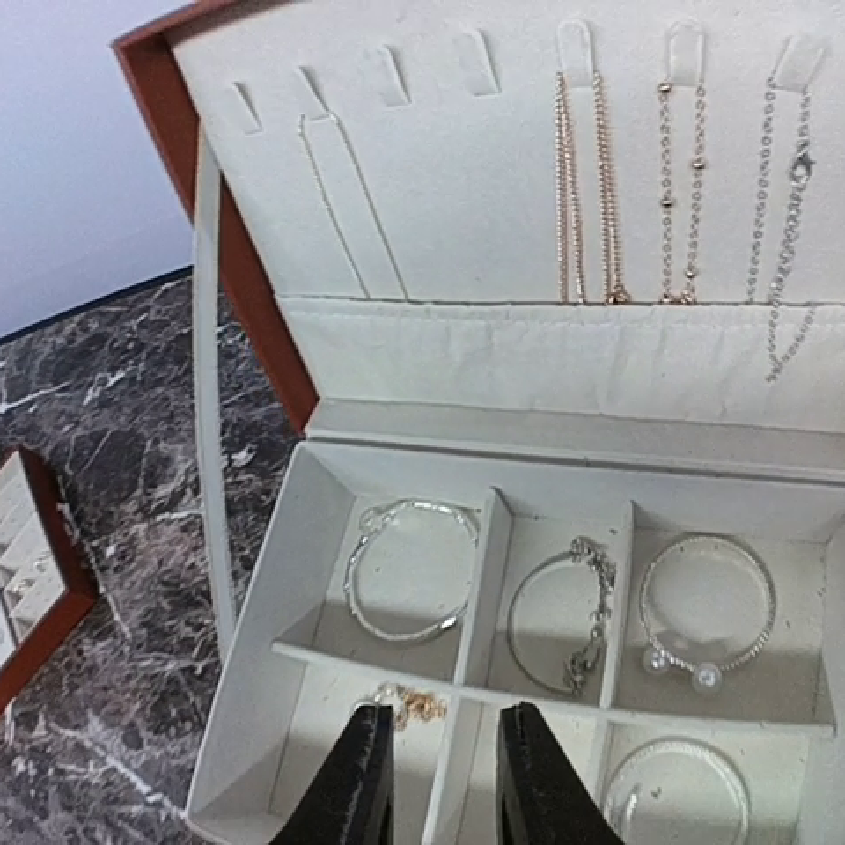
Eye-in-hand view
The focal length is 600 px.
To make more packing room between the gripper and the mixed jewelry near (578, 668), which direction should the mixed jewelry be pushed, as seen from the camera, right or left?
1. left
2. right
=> 2
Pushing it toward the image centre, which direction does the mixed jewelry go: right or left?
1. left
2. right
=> 1
